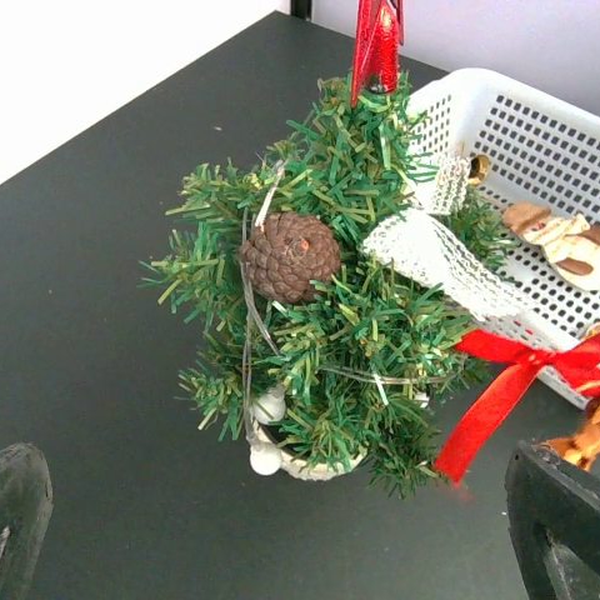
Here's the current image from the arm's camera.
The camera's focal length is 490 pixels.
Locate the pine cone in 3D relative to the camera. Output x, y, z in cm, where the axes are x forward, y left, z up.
[19.0, -0.6, 2.0]

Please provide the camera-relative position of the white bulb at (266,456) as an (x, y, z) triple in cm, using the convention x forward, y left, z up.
[23.3, 0.5, -7.3]

